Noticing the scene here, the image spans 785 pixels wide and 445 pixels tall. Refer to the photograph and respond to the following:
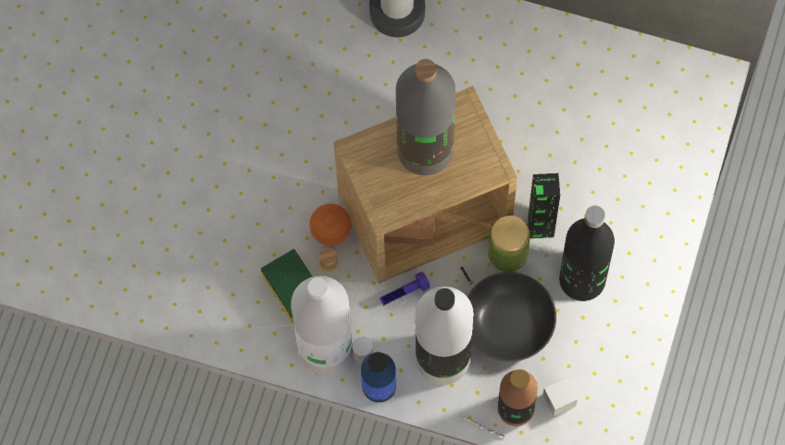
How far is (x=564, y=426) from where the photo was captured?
386.2 cm

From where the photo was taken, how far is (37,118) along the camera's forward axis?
405.3 cm

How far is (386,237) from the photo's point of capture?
3937mm

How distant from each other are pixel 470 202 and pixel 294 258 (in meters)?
0.30

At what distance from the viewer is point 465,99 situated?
3804 mm

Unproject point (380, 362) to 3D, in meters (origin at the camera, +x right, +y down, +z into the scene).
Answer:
(-0.018, 0.217, 3.758)

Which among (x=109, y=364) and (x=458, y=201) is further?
(x=109, y=364)

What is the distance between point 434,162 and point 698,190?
522 millimetres

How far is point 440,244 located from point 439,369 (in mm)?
245

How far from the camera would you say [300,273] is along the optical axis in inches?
154.18

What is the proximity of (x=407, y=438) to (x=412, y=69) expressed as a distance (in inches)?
44.97

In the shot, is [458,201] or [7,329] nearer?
[458,201]

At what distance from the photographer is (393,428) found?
450.2 centimetres

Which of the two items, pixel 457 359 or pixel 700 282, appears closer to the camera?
pixel 457 359

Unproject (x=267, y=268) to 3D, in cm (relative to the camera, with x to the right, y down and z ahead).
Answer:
(-20.2, 7.4, 392.0)

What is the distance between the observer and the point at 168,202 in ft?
13.12

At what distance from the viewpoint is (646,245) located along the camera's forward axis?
3.96 meters

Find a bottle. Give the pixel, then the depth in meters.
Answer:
[425,118], 3.544 meters
